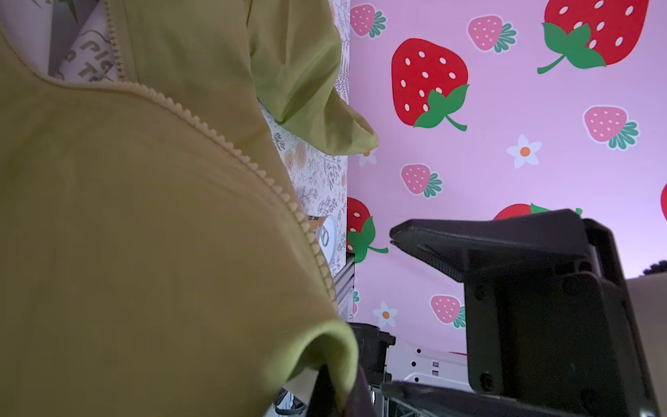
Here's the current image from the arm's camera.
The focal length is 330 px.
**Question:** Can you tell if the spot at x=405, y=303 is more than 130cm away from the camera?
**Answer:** No

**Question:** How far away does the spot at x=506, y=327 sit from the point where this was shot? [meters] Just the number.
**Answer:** 0.149

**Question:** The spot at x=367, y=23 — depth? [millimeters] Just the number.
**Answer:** 720

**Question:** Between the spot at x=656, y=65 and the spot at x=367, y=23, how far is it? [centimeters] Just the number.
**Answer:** 53.9

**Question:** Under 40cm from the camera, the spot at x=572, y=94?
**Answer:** No

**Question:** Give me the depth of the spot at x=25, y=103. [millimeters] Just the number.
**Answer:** 148

